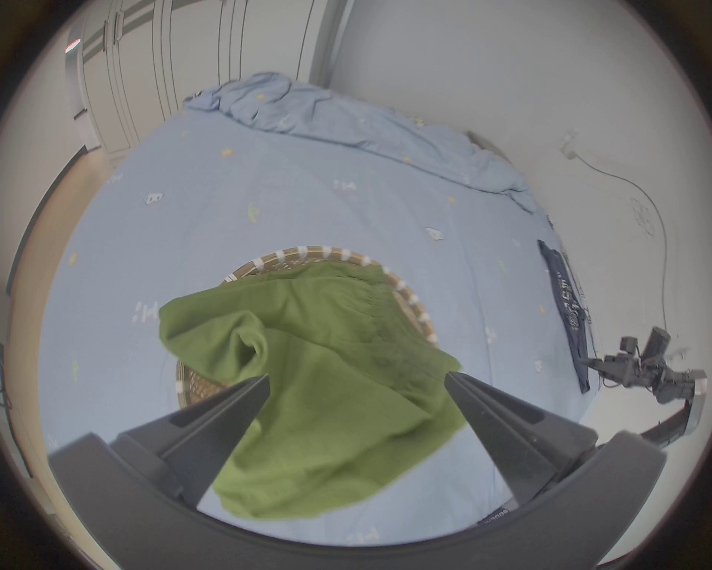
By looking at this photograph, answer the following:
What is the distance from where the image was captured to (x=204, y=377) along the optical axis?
133 millimetres

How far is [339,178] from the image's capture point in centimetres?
39.8

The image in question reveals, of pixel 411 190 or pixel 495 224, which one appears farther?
pixel 495 224

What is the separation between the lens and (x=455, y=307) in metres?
0.342

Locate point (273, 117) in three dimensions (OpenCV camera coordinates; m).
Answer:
(-0.230, -0.465, 0.398)

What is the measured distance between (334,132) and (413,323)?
0.537 meters

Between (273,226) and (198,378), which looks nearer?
(198,378)

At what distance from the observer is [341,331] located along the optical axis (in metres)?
0.216

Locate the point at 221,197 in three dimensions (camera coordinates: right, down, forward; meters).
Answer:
(-0.252, -0.165, 0.296)

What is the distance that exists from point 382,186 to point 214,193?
1.198ft

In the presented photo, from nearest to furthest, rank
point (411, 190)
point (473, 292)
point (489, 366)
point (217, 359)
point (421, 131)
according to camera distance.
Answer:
point (217, 359) < point (489, 366) < point (473, 292) < point (411, 190) < point (421, 131)

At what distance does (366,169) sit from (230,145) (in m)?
0.357

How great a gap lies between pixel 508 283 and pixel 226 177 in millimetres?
727

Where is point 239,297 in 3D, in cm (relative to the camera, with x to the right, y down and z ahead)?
(-10.8, 1.1, 16.1)

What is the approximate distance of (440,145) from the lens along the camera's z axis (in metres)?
0.545

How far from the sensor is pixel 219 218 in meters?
0.279

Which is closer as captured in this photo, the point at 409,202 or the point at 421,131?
the point at 409,202

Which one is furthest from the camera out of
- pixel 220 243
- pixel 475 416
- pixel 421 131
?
pixel 421 131

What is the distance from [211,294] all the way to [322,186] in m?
0.318

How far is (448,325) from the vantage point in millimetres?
320

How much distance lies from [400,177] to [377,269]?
37.0cm

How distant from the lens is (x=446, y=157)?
0.552 meters

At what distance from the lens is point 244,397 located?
0.067m
